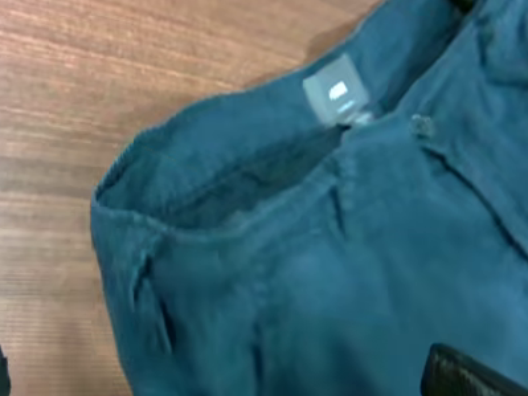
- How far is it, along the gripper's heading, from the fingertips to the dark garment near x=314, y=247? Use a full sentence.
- Projected onto the approach axis, the distance from the fingertips to the dark garment near x=314, y=247 comes to 110 millimeters.
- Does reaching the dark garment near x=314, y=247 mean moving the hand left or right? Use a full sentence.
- To center on the dark garment near x=314, y=247, the arm must translate right.
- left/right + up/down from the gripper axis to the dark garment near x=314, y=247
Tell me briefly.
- Shift 47 millimeters right and 34 millimeters down.
